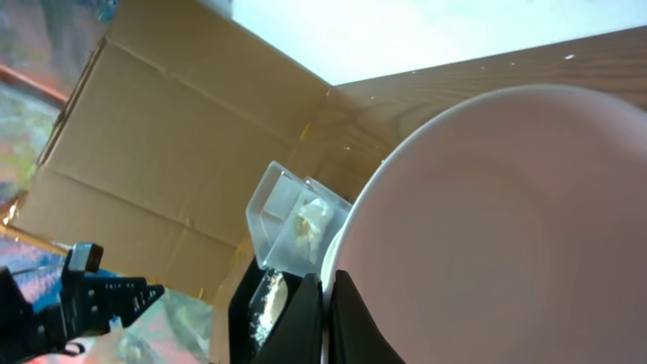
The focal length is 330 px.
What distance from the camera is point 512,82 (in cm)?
35.6

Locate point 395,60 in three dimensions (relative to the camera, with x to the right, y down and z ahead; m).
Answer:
(0.136, -0.218, 0.593)

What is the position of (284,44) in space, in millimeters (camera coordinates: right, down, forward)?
(-99, -375, 907)

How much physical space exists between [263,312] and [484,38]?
22.79 inches

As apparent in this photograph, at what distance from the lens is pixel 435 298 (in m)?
0.126

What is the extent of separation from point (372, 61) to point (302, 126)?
41.5 cm

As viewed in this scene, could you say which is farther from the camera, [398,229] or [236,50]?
[236,50]

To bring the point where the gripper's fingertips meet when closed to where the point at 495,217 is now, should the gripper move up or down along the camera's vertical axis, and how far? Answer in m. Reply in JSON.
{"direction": "up", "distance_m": 0.020}

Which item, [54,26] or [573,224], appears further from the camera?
[54,26]

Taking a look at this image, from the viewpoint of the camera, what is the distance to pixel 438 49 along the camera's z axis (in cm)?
47.1

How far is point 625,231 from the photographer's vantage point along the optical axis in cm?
11.7

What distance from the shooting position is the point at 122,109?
34.90 inches

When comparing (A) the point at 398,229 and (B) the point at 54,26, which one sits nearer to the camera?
(A) the point at 398,229

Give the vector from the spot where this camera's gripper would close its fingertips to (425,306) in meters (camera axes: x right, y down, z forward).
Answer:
(0.040, 0.013, 0.030)

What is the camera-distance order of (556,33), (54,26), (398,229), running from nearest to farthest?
(398,229) < (556,33) < (54,26)

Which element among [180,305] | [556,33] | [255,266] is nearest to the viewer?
[556,33]

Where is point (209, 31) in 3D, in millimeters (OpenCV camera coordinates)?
(-305, -410, 899)

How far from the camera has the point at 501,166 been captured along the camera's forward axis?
124 millimetres

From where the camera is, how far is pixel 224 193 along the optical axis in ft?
3.327

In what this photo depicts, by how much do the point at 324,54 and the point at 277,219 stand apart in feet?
1.352

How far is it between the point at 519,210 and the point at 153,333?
121.5cm

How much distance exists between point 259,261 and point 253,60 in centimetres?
67.5

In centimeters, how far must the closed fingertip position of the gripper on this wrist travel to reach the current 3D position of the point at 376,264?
3.2

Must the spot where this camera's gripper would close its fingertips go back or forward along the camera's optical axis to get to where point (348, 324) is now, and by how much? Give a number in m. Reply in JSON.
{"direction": "back", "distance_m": 0.032}

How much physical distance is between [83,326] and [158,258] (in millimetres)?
628

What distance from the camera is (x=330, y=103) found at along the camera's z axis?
3.189 feet

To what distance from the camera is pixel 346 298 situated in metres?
0.073
